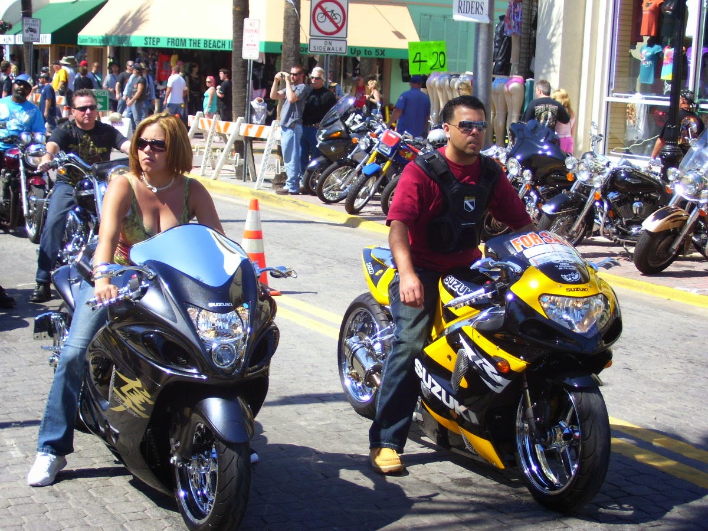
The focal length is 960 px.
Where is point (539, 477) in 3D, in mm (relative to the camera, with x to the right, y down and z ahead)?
(863, 987, 4488)

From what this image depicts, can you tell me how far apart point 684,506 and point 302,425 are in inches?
84.6

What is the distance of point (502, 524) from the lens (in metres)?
4.38

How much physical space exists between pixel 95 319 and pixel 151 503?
0.90 metres

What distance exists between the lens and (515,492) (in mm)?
4766

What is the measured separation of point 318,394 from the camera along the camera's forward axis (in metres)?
6.26

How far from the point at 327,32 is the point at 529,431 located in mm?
12382

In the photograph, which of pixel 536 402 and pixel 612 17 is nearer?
pixel 536 402

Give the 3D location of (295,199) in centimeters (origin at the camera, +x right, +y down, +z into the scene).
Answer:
(-95, -108, 1575)

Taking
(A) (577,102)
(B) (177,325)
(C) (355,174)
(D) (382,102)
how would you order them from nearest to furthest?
(B) (177,325) < (C) (355,174) < (A) (577,102) < (D) (382,102)

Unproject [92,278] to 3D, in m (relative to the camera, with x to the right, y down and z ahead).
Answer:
(-1.14, 0.06, 4.21)

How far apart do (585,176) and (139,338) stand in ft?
28.1

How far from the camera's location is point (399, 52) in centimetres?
2961

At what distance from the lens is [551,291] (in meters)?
4.20

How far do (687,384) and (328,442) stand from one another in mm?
2818

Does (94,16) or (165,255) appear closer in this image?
(165,255)

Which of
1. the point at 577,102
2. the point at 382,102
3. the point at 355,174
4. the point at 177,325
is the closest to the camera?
the point at 177,325

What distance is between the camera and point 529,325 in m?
4.23

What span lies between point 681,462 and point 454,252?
1.73 metres

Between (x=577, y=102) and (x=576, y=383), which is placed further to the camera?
(x=577, y=102)

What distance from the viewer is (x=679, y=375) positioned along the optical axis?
696cm

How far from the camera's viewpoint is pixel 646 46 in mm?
16688

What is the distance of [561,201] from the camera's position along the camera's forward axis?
38.7 ft
